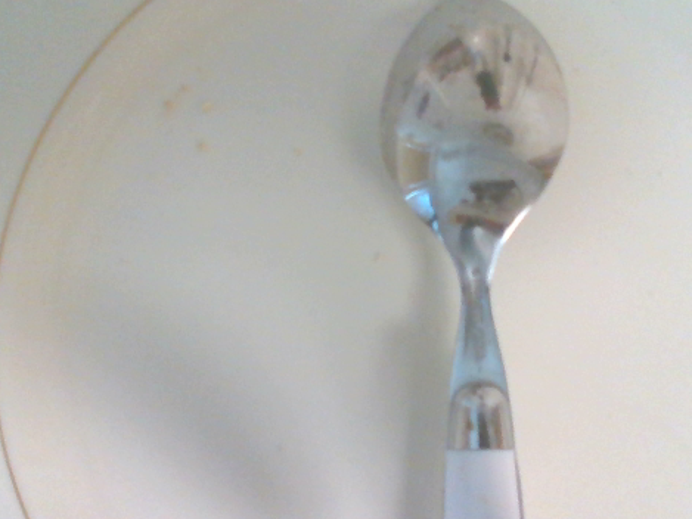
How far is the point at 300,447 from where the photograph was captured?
0.17 metres

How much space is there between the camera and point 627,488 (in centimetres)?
17.7

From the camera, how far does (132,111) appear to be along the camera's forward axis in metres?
0.18

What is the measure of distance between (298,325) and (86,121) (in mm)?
57

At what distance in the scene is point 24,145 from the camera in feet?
0.56

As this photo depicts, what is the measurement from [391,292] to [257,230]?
29mm

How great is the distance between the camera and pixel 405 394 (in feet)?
0.58

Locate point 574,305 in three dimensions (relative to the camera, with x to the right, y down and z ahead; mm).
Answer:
(45, 9, 178)

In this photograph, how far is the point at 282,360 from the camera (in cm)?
17.4

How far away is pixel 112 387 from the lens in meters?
0.17

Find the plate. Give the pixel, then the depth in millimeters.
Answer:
(210, 381), 173 millimeters

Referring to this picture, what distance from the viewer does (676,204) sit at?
0.18m

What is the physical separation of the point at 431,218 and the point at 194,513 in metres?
0.07

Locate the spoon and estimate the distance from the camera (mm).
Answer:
(478,233), 168 mm

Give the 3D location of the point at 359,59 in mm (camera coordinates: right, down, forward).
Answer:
(3, -39, 178)

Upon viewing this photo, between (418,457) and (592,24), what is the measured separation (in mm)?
92
